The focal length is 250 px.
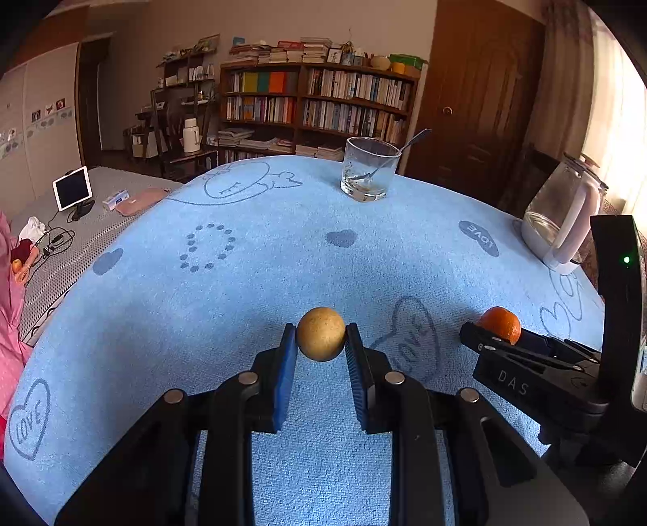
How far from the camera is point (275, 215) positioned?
0.862ft

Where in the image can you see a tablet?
(72, 188)

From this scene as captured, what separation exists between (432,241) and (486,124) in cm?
181.1

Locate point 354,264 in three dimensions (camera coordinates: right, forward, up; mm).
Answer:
(29, 221, 2)

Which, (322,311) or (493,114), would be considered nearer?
(322,311)

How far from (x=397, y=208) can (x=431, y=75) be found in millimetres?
1742

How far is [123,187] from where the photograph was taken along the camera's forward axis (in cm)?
105.2

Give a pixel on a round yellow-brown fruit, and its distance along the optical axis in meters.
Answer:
(320,333), 0.110 meters

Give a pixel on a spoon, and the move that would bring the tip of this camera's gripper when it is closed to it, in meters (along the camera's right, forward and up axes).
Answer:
(418, 137), offset (0.117, 0.122, 0.189)

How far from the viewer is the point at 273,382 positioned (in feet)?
0.246

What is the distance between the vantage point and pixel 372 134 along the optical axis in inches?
62.15

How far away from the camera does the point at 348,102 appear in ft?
4.834

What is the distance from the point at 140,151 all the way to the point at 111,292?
11.013ft

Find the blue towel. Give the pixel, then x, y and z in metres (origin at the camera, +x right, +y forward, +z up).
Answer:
[243,291], at (-0.059, 0.180, -0.018)

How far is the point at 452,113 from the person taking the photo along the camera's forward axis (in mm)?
1378

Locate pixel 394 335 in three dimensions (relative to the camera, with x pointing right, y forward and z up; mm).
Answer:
(54, 172, -51)

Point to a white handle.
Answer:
[578, 226]

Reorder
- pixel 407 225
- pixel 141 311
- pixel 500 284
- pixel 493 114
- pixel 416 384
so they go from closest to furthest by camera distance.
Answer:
pixel 416 384
pixel 141 311
pixel 500 284
pixel 407 225
pixel 493 114

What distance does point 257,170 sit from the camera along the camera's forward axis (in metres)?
0.351

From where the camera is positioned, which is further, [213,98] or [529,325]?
[213,98]

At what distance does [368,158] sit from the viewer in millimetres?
289

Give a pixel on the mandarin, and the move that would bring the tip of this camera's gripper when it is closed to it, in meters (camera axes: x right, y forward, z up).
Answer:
[500, 323], offset (0.142, 0.025, -0.010)
